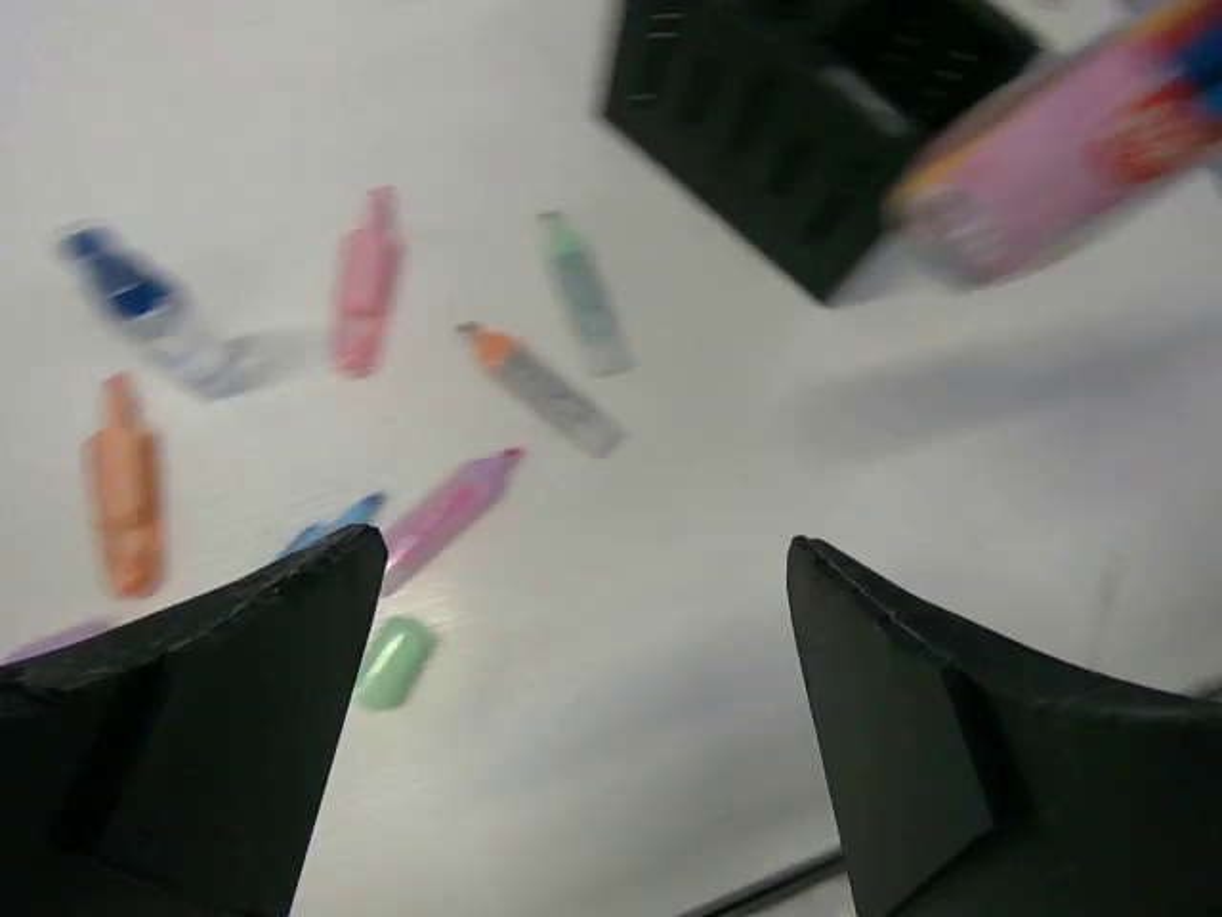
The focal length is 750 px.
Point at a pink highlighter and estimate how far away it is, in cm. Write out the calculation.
Position in the image: (371, 253)
Endpoints: (338, 275), (394, 286)
Size in pixels = sqrt((394 - 338)**2 + (286 - 275)**2) = 57 px
True size ~ 3.2 cm
Distance from the camera = focal length * true size / size in pixels = 750 * 3.2 / 57 = 42.1 cm
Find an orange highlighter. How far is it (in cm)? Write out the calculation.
Position in the image: (121, 453)
Endpoints: (116, 375), (131, 594)
Size in pixels = sqrt((131 - 116)**2 + (594 - 375)**2) = 220 px
True size ~ 11.3 cm
Distance from the camera = focal length * true size / size in pixels = 750 * 11.3 / 220 = 38.5 cm
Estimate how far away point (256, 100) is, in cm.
43.3
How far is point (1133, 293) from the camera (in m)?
0.482
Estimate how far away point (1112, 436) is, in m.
0.453
